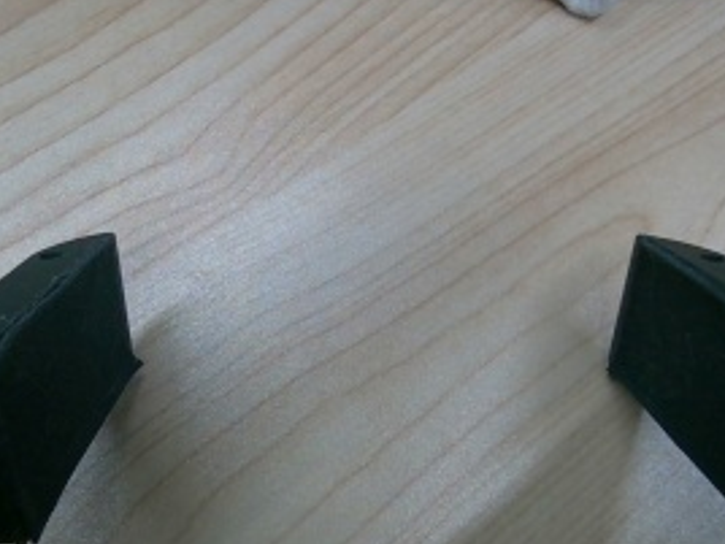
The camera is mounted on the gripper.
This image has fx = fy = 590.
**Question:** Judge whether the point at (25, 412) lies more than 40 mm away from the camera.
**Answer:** Yes

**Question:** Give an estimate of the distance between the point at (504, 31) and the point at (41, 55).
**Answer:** I'd say 10.3 cm.

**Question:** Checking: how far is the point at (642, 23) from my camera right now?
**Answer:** I'd estimate 13.9 cm.

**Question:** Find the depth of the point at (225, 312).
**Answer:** Looks like 10.4 cm.

